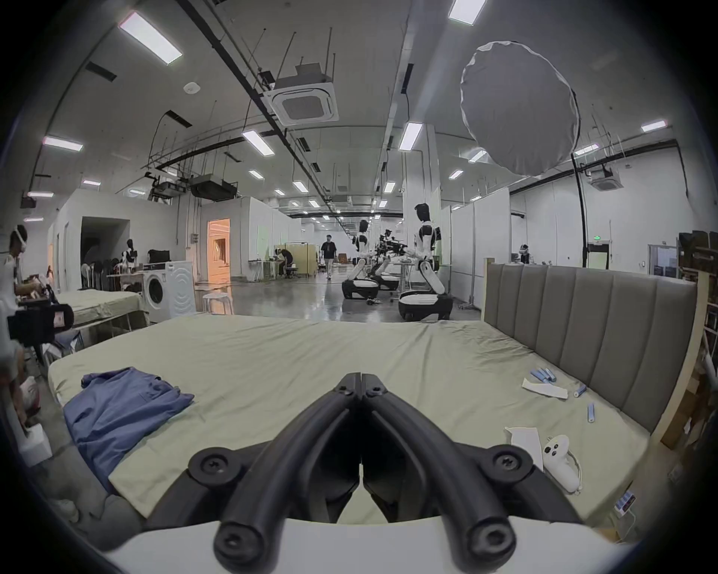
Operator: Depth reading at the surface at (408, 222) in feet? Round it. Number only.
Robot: 20
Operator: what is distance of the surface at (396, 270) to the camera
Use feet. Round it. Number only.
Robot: 19
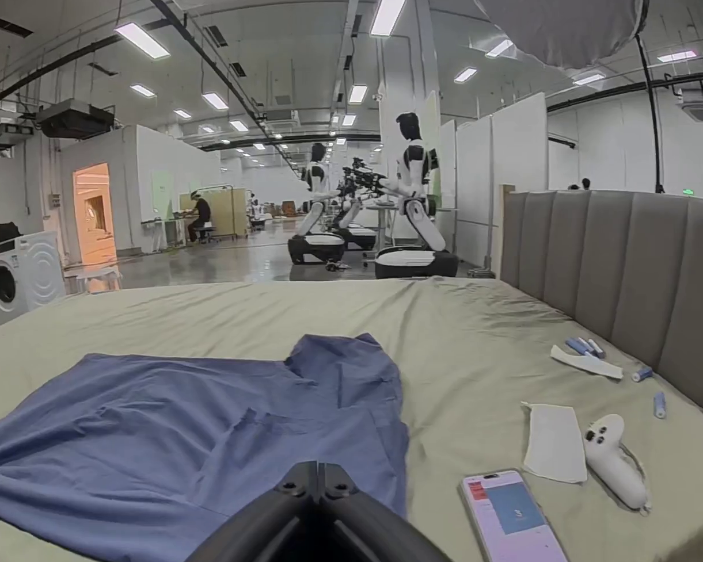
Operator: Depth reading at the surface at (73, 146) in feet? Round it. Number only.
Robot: 19
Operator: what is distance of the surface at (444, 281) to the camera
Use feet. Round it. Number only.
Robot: 4
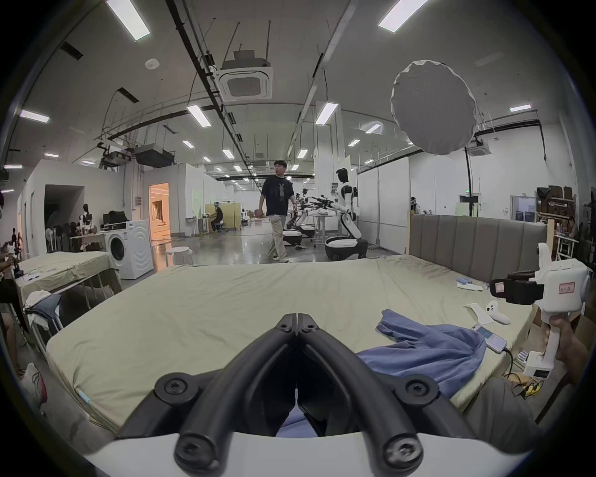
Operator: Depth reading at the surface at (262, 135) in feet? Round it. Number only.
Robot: 25
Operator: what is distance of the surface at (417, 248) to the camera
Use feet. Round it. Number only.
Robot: 4
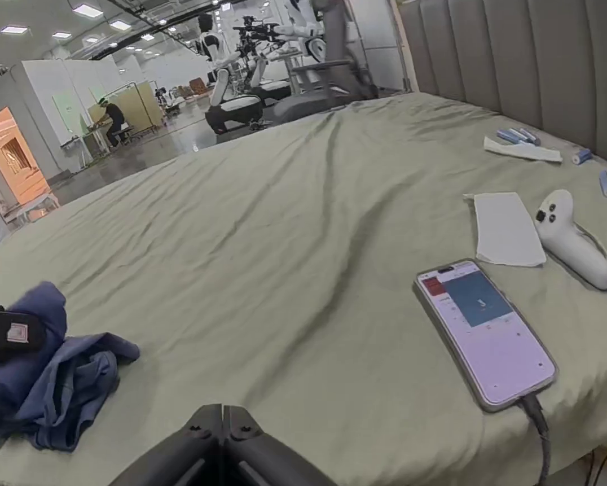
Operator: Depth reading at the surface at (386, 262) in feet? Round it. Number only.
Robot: 1
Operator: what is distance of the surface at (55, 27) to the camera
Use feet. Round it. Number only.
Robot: 17
